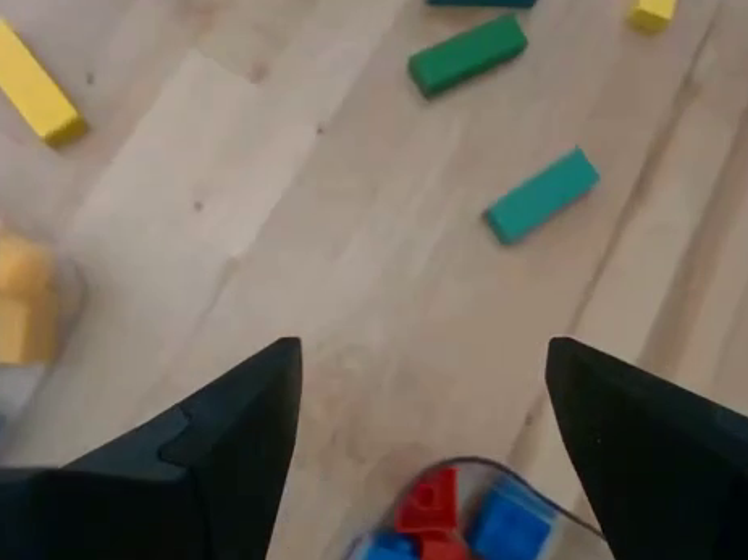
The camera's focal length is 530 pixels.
(1) Can you see if the small blue block @ (509,530) is left of the fingertips?
Solution: no
(2) In the wrist-mounted camera's frame, is an up or a down shift needed to point at the small blue block @ (509,530)?
Solution: down
(3) How far is the small blue block @ (509,530) beyond where the jaws currently end, along the gripper axis? Roughly is fine.
Solution: 11 cm
